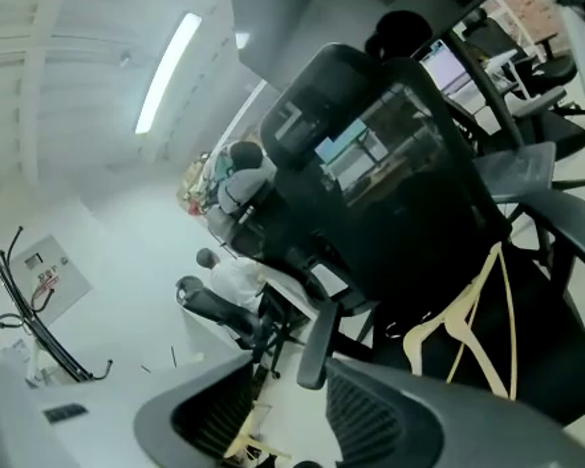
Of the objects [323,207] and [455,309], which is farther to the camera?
[323,207]

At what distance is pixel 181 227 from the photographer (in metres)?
2.215

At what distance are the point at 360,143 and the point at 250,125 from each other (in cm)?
203.9

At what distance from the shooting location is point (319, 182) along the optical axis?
576 millimetres

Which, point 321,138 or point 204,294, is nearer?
point 321,138

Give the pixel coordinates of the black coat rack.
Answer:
(33, 320)

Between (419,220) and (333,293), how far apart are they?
1.654ft

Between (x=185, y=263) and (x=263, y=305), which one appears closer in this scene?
(x=263, y=305)

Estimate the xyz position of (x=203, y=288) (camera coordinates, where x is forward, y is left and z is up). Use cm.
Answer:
(125.4, 60.3, -36.1)

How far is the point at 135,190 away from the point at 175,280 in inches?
52.31

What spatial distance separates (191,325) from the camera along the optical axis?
147.2 cm

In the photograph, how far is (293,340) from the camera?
1.562m

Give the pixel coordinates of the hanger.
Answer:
[479, 317]

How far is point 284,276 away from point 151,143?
276.0 cm

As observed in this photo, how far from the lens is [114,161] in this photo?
205.3 cm

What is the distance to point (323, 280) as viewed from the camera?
852mm

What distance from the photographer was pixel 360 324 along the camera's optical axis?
130.1cm

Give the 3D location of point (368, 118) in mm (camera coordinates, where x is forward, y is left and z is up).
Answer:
(454, -187, 291)

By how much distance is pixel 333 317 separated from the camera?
0.488 metres
